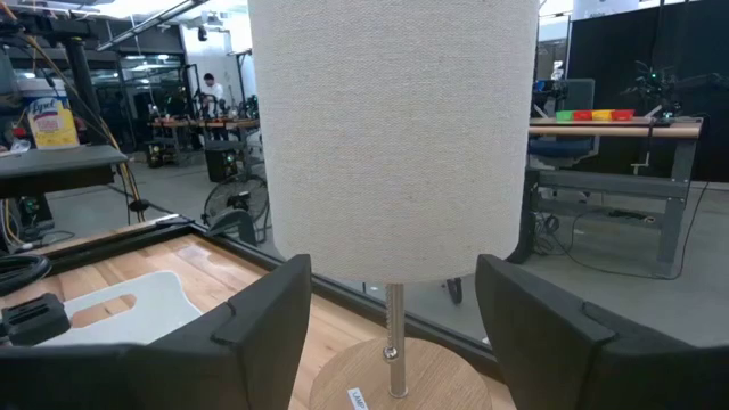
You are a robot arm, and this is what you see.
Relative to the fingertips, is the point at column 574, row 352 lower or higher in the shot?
lower

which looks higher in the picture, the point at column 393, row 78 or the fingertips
the point at column 393, row 78

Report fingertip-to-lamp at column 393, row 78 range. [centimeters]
10.0

